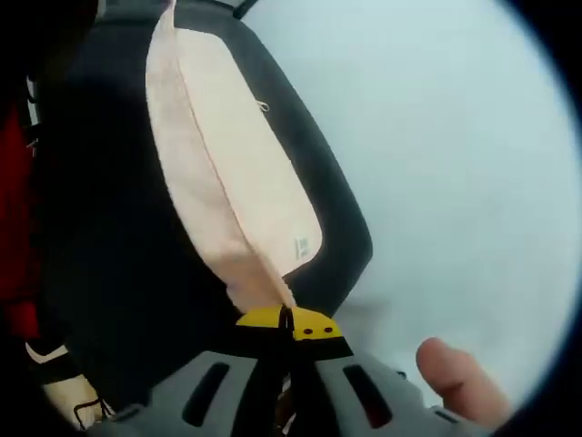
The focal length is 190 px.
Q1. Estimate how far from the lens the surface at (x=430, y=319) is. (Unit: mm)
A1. 445

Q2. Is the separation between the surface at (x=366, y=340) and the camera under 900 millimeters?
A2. yes

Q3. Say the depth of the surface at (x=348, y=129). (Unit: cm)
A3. 49.9

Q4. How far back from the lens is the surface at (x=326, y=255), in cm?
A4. 36.8

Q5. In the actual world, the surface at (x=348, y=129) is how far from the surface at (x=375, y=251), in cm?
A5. 37.6

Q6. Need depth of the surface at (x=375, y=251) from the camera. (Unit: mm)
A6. 547

